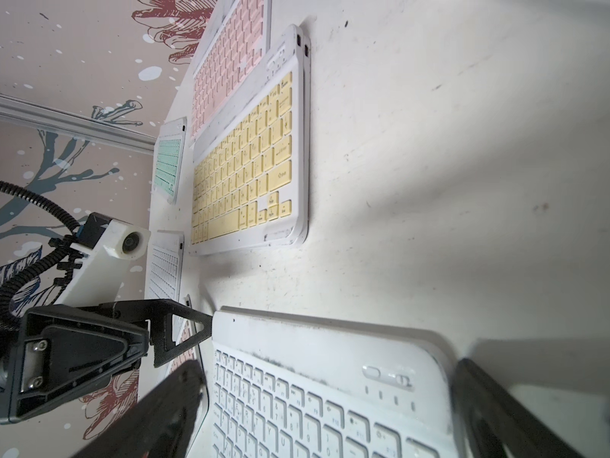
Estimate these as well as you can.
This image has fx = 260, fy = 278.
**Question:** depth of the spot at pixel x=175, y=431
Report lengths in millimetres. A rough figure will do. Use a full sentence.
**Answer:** From where the picture was taken, the spot at pixel x=175, y=431 is about 87 mm away.

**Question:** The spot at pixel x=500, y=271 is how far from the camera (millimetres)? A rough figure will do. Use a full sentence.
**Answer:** The camera's distance to the spot at pixel x=500, y=271 comes out to 86 mm.

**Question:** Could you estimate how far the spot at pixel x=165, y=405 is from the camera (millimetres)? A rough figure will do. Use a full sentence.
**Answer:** The picture puts the spot at pixel x=165, y=405 at a depth of 79 mm.

